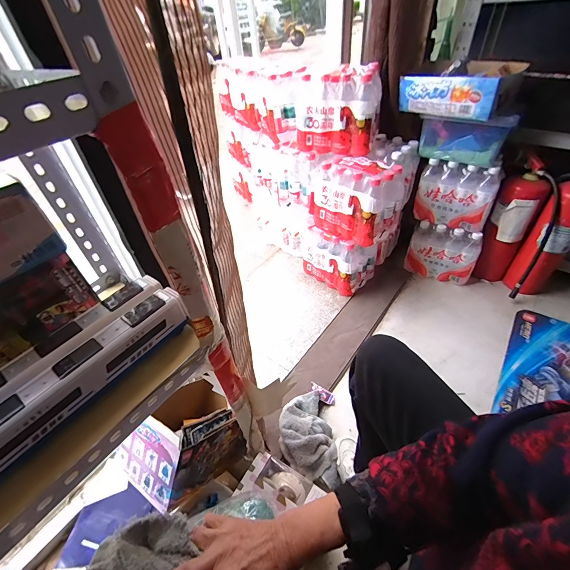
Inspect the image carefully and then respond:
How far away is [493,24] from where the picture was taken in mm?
1216

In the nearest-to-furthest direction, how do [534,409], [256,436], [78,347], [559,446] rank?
[559,446]
[534,409]
[78,347]
[256,436]

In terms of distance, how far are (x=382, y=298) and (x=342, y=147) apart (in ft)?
1.997

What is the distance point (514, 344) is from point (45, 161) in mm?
1315

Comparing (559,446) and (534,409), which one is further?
(534,409)

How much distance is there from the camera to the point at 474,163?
39.94 inches

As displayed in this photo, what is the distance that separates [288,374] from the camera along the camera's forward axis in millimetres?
980

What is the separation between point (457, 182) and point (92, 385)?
1.183 metres

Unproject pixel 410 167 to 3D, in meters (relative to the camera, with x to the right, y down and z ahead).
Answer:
(0.444, -0.418, 1.105)

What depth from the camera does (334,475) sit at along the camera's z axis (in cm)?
76.3

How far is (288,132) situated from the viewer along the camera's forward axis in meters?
1.196

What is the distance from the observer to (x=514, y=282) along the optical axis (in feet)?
3.970

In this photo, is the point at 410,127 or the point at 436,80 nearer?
the point at 436,80

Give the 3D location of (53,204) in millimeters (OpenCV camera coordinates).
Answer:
(-334, -116, 449)

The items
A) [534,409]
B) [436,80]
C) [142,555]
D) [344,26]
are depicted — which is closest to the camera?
[534,409]

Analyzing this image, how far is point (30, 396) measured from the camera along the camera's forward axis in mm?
330

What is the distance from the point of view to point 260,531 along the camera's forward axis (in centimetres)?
32.8

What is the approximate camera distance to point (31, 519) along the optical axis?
301 mm

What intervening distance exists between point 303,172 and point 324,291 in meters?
0.455

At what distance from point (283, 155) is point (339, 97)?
285 millimetres

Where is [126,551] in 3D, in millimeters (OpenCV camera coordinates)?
(-162, 272, 317)

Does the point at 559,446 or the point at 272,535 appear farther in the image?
the point at 272,535

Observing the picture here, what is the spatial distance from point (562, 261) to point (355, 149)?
915mm
